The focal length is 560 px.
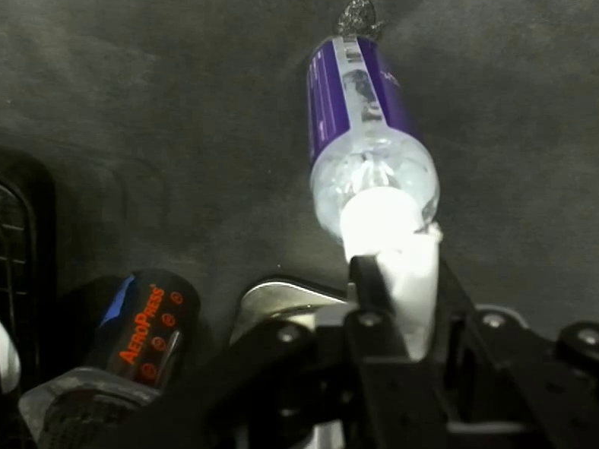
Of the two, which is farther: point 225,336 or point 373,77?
point 225,336

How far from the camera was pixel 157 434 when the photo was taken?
88 mm

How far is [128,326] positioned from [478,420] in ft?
0.930

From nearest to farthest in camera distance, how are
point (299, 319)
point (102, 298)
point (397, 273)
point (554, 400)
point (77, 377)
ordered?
1. point (554, 400)
2. point (397, 273)
3. point (77, 377)
4. point (299, 319)
5. point (102, 298)

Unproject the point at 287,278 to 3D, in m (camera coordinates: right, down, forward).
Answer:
(-0.009, 0.040, 0.410)

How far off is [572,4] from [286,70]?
0.157 metres

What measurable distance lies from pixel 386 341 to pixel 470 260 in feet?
0.965

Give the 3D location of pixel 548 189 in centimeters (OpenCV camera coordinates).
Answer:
(16.0, -2.2, 35.8)

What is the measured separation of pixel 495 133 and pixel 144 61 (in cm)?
21.6

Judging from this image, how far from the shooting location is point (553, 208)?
0.365 m

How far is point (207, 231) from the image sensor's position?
0.397 meters

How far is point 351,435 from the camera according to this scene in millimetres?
106

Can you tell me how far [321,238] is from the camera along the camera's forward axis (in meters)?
0.393

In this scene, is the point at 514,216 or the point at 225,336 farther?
the point at 225,336

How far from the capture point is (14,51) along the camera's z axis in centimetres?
33.7

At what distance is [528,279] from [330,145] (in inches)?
10.26

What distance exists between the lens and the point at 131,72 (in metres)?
0.338

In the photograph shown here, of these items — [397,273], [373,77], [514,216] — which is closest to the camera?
[397,273]

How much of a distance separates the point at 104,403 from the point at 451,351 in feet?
0.763

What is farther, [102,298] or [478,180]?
[102,298]

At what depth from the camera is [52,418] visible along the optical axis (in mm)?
315

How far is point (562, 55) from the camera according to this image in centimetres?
31.3

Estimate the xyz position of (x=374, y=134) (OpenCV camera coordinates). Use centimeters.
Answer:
(2.5, -3.1, 19.0)
